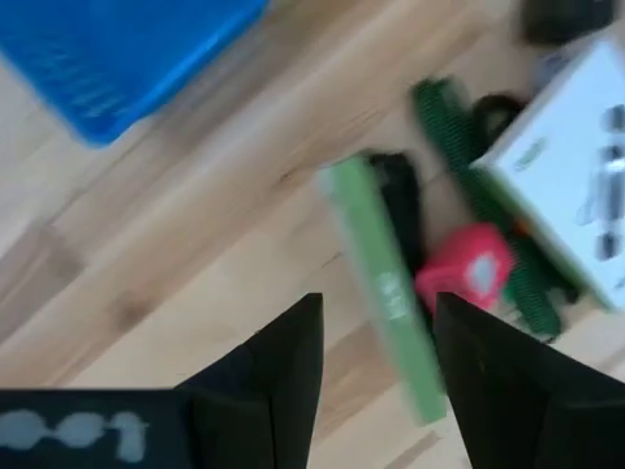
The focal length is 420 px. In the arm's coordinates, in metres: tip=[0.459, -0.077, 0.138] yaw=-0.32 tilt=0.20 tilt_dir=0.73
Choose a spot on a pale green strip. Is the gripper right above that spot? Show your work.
Pale green strip: at (384, 288)
Spot straight below the gripper: (357, 262)
Offset right in the picture ≈ 0.011 m
Offset up in the picture ≈ -0.010 m
Picture right, in the arm's axes = (cos(yaw), sin(yaw)) = (cos(-0.32), sin(-0.32)) = (0.949, -0.315)
Picture up, in the arm's axes = (-sin(yaw), cos(yaw)) = (0.315, 0.949)
Move = offset right · picture right + offset up · picture up = 0.011 · (0.949, -0.315) + (-0.010) · (0.315, 0.949) = (0.007, -0.013) m
New position = tip + move = (0.459, -0.077) + (0.007, -0.013) = (0.466, -0.090) m
Length of the move = √(0.007² + (-0.013)²) = 0.015 m
Lined up (within 0.02 m)? 0.015 < 0.02, so yes
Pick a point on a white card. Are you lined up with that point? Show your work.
White card: at (603, 194)
Spot straight below the gripper: (357, 262)
Offset right in the picture ≈ 0.129 m
Offset up in the picture ≈ 0.024 m
Picture right, in the arm's axes = (cos(yaw), sin(yaw)) = (cos(-0.32), sin(-0.32)) = (0.949, -0.315)
Picture up, in the arm's axes = (-sin(yaw), cos(yaw)) = (0.315, 0.949)
Move = offset right · picture right + offset up · picture up = 0.129 · (0.949, -0.315) + 0.024 · (0.315, 0.949) = (0.130, -0.018) m
New position = tip + move = (0.459, -0.077) + (0.130, -0.018) = (0.589, -0.095) m
Length of the move = √(0.130² + (-0.018)²) = 0.131 m
Lined up (within 0.02 m)? 0.131 ≥ 0.02, so no
